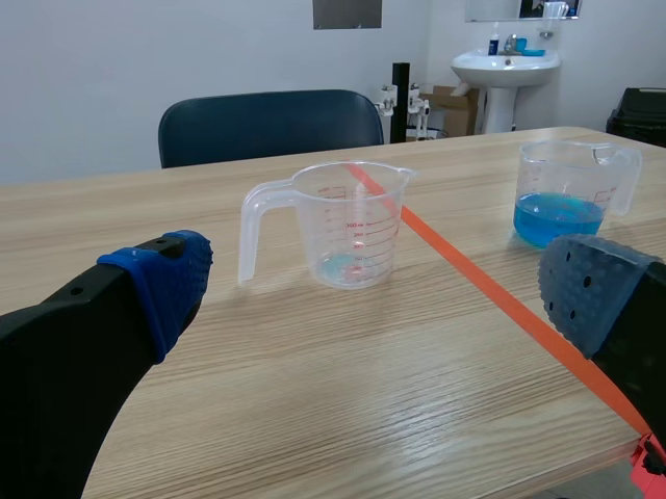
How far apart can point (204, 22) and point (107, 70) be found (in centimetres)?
34.5

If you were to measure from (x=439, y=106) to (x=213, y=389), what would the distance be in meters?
2.636

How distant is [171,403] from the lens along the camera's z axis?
0.240 m

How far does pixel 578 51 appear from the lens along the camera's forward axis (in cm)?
221.6

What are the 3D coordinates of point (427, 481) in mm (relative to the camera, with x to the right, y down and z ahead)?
(44, 110, 197)

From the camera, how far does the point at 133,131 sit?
4.521 ft

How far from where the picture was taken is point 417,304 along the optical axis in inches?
12.79

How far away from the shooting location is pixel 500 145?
729 millimetres

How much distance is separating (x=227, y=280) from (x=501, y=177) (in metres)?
0.423

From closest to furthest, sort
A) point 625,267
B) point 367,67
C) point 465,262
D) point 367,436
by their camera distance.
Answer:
point 625,267
point 367,436
point 465,262
point 367,67

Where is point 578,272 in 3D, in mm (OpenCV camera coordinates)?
(61, 4, 103)

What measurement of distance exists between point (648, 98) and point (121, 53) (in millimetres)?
2373

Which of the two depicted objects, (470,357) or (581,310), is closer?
(581,310)

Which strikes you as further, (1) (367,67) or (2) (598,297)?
(1) (367,67)

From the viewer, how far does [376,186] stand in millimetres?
352

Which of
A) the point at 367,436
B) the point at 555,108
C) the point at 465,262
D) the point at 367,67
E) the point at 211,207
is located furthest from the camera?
the point at 555,108

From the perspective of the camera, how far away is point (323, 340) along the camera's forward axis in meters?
0.289

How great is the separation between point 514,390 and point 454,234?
211 millimetres

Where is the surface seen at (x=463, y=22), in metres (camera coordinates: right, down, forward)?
(0.773, -1.431, 2.468)

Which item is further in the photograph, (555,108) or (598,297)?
(555,108)

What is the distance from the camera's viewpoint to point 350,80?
1.936 meters

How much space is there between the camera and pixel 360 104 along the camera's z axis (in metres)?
0.836

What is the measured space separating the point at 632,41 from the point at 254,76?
1954 mm
